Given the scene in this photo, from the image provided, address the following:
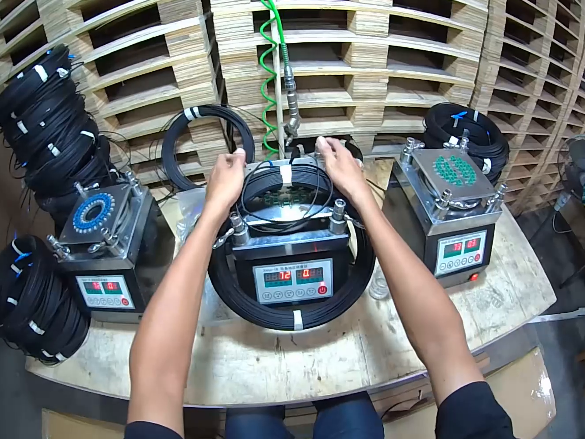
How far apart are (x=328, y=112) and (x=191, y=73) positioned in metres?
0.560

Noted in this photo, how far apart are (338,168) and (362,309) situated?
37.0 cm

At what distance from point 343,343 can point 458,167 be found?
482 mm

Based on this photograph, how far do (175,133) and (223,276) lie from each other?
620mm

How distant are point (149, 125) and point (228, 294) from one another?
0.735m

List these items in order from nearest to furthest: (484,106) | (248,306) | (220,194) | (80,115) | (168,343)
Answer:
(168,343), (220,194), (248,306), (80,115), (484,106)

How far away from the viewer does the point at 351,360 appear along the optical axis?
0.545 metres

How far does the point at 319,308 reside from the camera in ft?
1.660

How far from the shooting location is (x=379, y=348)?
1.819 feet

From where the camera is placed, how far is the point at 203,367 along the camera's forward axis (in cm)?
53.3

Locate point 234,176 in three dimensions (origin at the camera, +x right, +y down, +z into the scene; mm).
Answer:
(-94, -70, 433)

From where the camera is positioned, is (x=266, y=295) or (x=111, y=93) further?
(x=111, y=93)

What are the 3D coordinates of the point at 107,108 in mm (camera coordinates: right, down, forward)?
(-682, -410, 770)

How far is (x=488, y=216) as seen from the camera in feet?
1.661

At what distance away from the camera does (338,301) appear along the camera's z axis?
1.644 feet

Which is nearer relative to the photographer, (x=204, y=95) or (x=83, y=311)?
(x=83, y=311)

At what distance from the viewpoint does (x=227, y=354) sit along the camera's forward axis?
1.816 ft

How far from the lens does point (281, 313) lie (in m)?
0.494

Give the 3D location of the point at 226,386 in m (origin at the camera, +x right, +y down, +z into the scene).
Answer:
(-0.141, 0.371, 0.506)

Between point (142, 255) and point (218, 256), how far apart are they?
0.341m

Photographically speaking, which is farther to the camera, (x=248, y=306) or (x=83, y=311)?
(x=83, y=311)

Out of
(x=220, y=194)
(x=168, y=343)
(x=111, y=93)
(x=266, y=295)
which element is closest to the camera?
(x=168, y=343)

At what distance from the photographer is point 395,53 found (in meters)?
0.844
